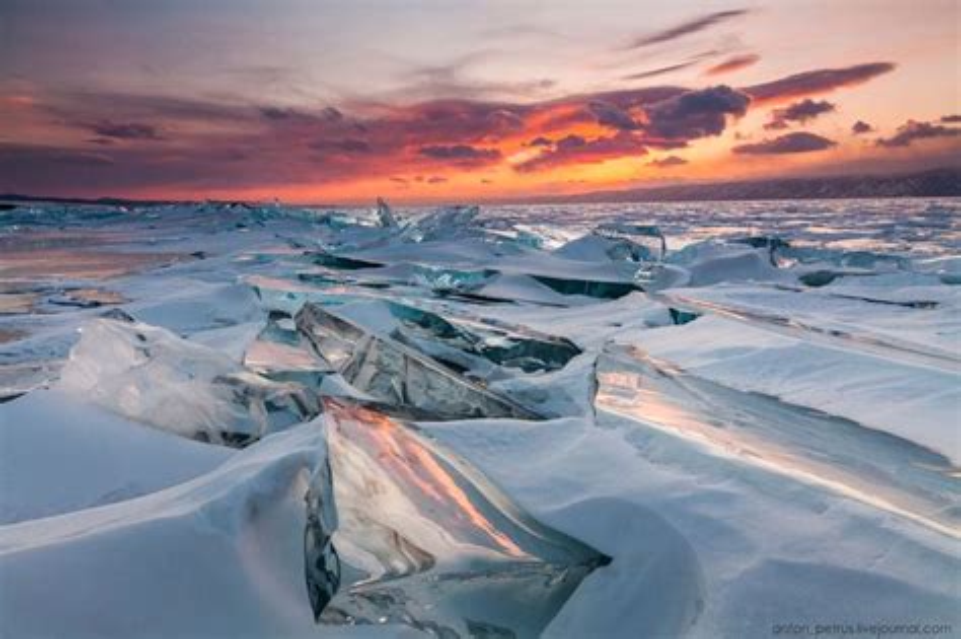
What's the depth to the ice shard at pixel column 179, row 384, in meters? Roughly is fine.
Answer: 3.42
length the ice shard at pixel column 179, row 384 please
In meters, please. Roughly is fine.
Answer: 0.90
